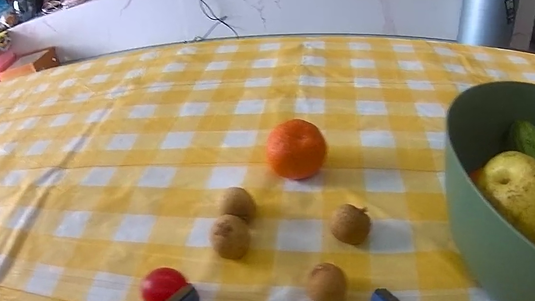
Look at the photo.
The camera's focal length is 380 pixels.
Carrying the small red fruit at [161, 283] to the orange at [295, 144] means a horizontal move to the right in the frame.
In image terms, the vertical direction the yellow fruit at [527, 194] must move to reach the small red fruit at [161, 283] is down.
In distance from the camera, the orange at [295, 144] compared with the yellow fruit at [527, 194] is farther.
